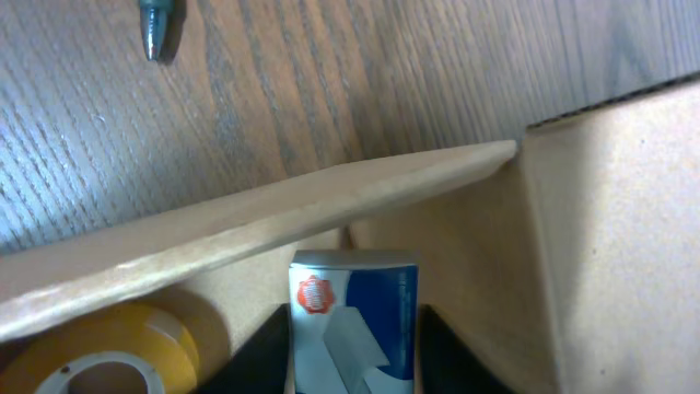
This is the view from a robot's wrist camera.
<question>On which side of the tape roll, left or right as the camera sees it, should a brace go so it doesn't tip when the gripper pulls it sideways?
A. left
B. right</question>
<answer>B.</answer>
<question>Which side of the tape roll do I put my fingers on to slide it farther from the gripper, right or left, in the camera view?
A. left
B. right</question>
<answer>B.</answer>
